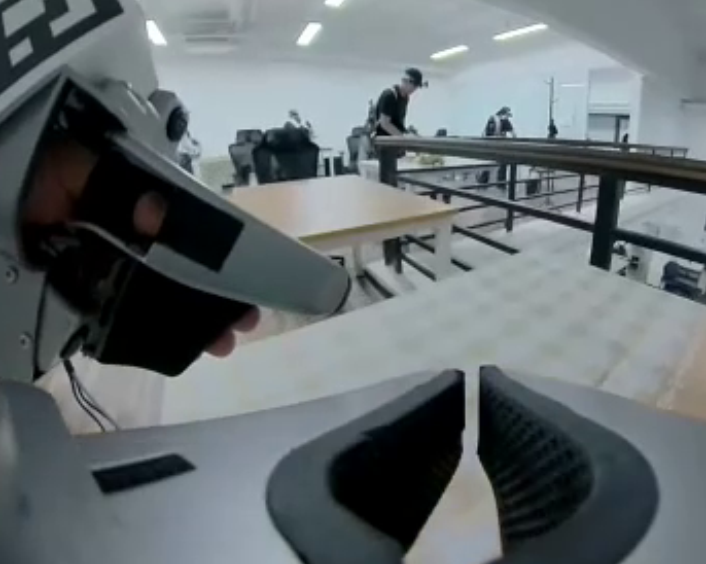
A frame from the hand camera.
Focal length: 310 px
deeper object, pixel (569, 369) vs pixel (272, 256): pixel (569, 369)
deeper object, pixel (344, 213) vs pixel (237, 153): pixel (237, 153)
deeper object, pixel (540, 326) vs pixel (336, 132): pixel (336, 132)
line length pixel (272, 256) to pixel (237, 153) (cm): 369
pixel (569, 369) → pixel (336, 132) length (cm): 554
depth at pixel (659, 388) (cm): 26
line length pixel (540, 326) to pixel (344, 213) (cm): 89
